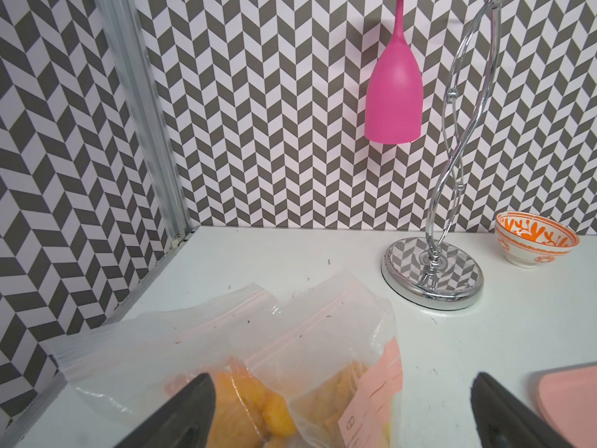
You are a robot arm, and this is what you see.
- tool-frame planar TCP move to the cookies at <255, 401> (mm): left by 56, down by 110
- the resealable bag at <219, 338> along-axis offset from the fingertips (mm): 144
- tool tip to the cookies at <255, 401> along axis (mm): 59
- the resealable bag at <219, 338> L/R of the jaws: left
